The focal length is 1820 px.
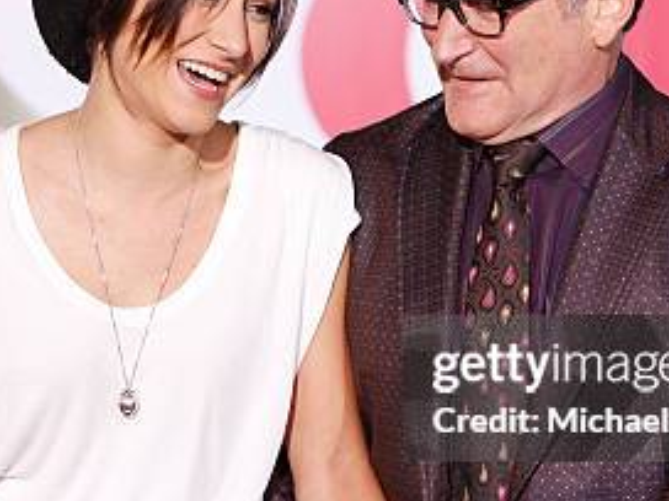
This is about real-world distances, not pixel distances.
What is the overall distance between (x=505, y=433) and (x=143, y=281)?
1.44ft

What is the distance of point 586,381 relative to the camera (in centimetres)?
197

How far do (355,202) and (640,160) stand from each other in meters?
0.33

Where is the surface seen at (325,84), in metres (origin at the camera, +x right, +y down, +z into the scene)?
(-0.02, -0.34, 3.71)

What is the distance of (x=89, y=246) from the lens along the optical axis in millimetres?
1926

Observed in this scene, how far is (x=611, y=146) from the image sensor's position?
2077 mm

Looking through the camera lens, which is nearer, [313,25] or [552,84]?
[552,84]

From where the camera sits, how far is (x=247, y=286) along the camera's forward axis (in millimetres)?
1926

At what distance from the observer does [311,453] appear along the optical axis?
2053 millimetres

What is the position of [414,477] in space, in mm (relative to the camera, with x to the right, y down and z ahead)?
(89, 253, 2042)

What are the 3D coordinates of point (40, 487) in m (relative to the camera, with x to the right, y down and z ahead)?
(-0.31, 0.25, 1.92)

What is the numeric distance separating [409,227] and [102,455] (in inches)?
17.8

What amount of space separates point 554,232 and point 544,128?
133 millimetres

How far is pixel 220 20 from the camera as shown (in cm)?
184

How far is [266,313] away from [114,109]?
272mm

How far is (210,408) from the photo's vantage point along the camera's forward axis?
1911mm

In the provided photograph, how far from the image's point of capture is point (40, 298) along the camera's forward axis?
189cm

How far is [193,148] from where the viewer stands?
1.99 meters

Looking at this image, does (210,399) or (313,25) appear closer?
(210,399)

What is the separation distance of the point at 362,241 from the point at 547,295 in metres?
0.22
